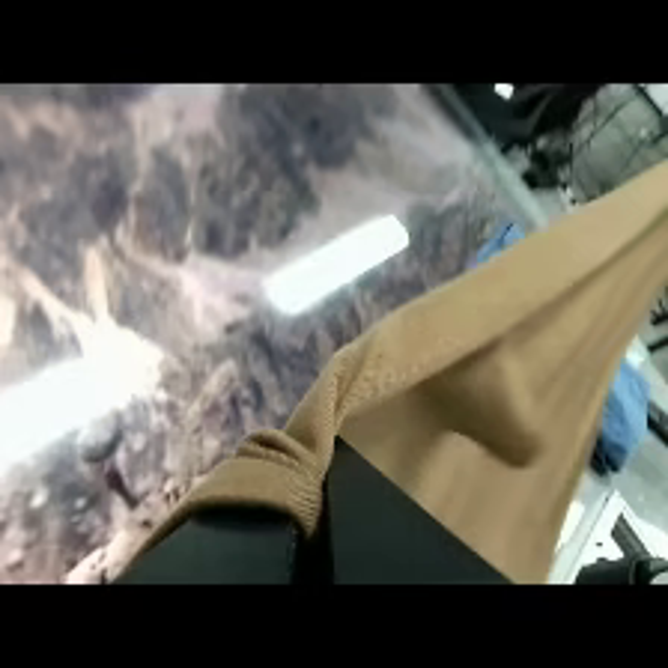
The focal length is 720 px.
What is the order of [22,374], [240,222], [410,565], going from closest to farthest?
1. [410,565]
2. [22,374]
3. [240,222]

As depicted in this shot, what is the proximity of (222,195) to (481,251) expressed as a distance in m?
0.419

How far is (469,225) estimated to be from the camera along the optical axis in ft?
3.357

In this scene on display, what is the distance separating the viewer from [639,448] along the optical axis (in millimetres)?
1052

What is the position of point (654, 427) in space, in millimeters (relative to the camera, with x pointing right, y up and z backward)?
(525, -126, -1096)

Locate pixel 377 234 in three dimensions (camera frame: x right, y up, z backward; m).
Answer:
(0.081, 0.138, -0.885)

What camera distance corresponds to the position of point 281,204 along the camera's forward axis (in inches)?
31.70

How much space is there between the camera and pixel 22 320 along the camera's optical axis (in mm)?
567

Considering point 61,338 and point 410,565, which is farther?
point 61,338

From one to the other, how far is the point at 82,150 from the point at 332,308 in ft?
0.978

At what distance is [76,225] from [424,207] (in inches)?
19.88

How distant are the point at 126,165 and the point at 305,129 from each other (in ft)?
0.907

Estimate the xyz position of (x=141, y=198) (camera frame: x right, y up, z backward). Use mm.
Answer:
(-164, 142, -691)

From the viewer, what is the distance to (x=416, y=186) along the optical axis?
3.233ft

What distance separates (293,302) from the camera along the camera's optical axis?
750mm

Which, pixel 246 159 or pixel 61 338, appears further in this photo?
pixel 246 159

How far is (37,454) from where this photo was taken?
0.527m

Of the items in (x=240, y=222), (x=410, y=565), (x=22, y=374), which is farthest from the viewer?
(x=240, y=222)

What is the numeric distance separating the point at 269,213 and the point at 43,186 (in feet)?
0.810

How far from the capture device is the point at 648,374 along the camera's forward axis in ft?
3.784

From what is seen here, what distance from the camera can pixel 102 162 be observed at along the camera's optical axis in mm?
682

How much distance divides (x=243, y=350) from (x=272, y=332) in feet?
0.147
